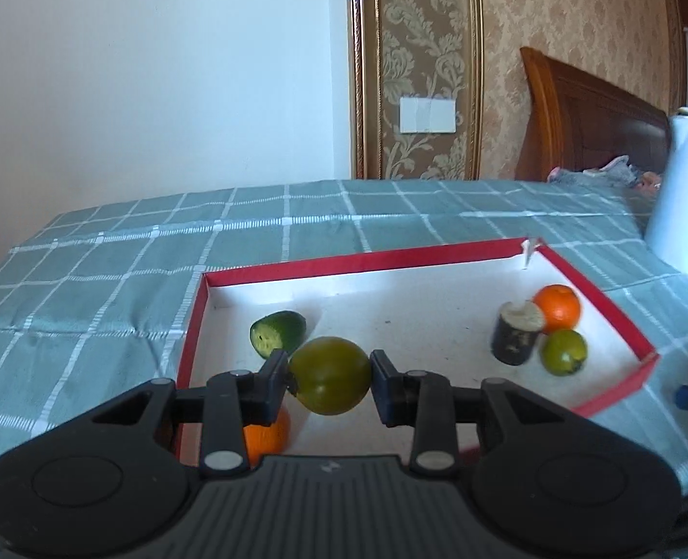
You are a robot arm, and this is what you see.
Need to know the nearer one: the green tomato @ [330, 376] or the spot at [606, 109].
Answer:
green tomato @ [330, 376]
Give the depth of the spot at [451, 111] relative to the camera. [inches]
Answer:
33.2
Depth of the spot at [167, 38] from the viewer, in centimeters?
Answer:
57.7
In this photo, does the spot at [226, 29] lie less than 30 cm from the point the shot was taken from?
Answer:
No.
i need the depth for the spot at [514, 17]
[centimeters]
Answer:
82.8
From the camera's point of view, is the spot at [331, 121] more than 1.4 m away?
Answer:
No.
